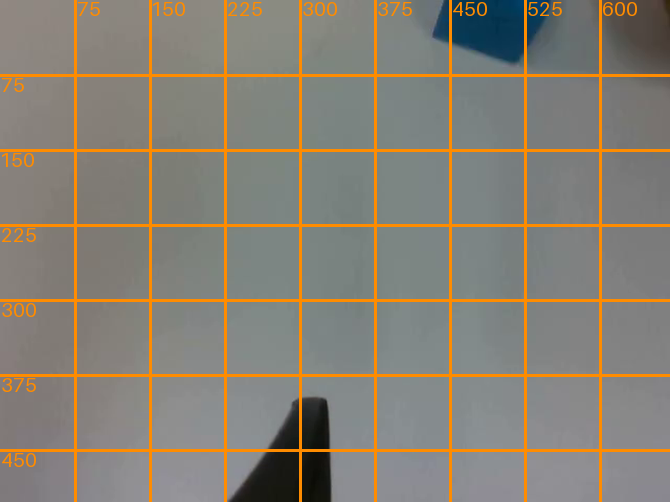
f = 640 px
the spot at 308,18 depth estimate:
362 millimeters.
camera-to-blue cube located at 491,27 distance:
333 millimeters.
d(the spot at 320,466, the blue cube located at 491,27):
295 millimeters.
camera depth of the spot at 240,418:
319 millimeters.
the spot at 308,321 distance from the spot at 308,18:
171 millimeters.
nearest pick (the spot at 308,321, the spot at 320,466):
The spot at 320,466.
